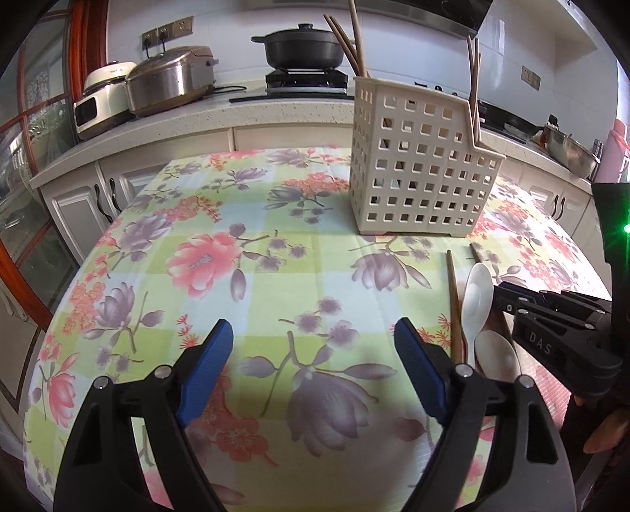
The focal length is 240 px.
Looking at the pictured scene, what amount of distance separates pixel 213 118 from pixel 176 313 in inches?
14.48

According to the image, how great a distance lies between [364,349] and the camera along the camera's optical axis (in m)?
0.153

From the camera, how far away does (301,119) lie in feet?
1.250

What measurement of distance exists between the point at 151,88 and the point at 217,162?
410 millimetres

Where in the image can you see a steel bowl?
[567, 145]

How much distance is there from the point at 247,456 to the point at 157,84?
78.8 cm

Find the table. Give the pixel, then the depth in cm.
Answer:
(236, 256), 21.4 cm

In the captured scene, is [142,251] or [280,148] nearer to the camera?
[142,251]

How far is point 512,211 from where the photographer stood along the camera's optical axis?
0.313 metres

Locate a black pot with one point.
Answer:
(303, 43)

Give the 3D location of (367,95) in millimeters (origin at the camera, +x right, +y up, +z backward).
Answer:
(43, 133, -162)

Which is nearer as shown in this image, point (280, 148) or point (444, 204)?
point (444, 204)

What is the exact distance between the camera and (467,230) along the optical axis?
237mm

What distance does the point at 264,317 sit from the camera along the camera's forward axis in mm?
169

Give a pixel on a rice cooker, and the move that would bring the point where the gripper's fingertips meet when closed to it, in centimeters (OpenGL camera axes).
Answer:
[169, 79], offset (-39.8, 53.2, -31.3)

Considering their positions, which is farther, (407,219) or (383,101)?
(407,219)

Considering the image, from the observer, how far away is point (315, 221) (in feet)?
0.839

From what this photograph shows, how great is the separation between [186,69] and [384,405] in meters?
0.820

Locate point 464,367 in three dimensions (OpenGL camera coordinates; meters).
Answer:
(0.053, -0.038, -0.068)

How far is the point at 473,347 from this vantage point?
0.472 ft

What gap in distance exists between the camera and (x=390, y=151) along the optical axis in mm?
176
